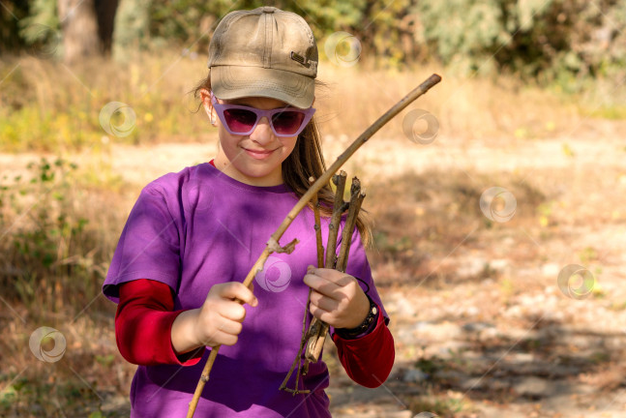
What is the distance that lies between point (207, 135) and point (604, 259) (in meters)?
4.44

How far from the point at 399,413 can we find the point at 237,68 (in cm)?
233

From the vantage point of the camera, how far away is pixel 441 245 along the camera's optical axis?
603cm

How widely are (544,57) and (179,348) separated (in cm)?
1399

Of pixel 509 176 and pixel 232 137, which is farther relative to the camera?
pixel 509 176

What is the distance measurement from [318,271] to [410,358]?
2911 mm

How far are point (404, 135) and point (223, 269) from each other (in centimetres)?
817

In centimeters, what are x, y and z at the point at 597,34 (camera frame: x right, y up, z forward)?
(471, 289, 1352)

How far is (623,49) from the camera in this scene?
1319 cm

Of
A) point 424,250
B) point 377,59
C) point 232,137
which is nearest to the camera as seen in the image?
point 232,137

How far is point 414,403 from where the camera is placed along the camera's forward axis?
11.8 feet

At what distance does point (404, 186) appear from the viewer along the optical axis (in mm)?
7094

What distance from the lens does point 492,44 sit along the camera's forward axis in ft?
44.3

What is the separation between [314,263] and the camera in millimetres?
1752

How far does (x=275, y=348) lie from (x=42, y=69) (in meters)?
8.69

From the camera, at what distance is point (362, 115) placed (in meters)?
9.31

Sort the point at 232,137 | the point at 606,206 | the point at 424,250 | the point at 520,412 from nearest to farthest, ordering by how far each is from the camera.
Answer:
the point at 232,137 → the point at 520,412 → the point at 424,250 → the point at 606,206

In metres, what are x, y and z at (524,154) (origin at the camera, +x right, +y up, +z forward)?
(2.29, 0.59, 8.83)

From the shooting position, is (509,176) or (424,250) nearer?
(424,250)

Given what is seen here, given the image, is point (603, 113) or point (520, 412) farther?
point (603, 113)

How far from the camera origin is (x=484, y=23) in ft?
42.0

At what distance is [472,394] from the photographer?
12.5 ft

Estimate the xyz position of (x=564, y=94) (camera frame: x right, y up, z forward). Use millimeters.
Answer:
(3985, 1816, 12934)
